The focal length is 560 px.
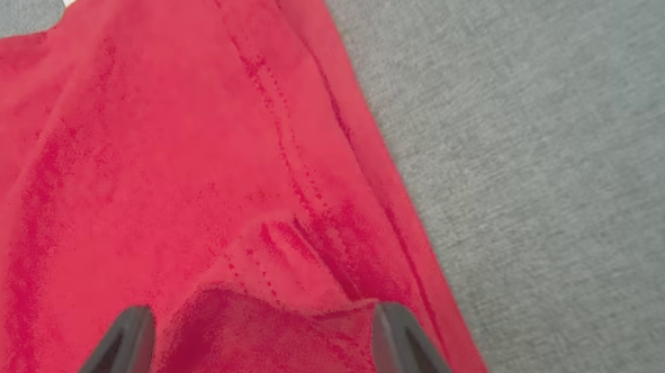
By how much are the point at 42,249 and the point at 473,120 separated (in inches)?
5.08

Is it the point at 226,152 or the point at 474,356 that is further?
the point at 226,152

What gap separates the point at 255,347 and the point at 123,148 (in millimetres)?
74

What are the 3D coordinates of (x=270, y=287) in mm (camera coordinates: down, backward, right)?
(24, -129, -15)

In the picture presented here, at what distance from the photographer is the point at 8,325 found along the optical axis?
153 mm

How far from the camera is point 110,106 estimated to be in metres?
0.164

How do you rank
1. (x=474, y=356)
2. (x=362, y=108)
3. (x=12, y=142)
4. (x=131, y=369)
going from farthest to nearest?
(x=12, y=142)
(x=362, y=108)
(x=474, y=356)
(x=131, y=369)

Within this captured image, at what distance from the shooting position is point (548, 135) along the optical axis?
0.133m

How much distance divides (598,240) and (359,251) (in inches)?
1.97

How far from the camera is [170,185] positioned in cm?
15.6

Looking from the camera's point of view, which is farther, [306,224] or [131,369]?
[306,224]

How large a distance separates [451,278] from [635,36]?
0.067 meters

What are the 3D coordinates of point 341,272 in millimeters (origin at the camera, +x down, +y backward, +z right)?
(21, -132, 2)

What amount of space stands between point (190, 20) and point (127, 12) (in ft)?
0.074

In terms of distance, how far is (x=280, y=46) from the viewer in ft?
0.504

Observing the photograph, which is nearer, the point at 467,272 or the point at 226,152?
the point at 467,272

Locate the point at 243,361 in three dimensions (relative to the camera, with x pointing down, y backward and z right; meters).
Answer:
(0.044, -0.135, -0.022)

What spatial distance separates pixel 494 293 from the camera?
12.7 cm

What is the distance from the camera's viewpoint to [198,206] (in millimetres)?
151

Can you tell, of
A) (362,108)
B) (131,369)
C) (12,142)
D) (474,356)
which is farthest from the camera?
(12,142)

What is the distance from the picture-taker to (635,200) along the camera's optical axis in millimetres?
124

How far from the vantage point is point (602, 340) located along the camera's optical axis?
0.119 m
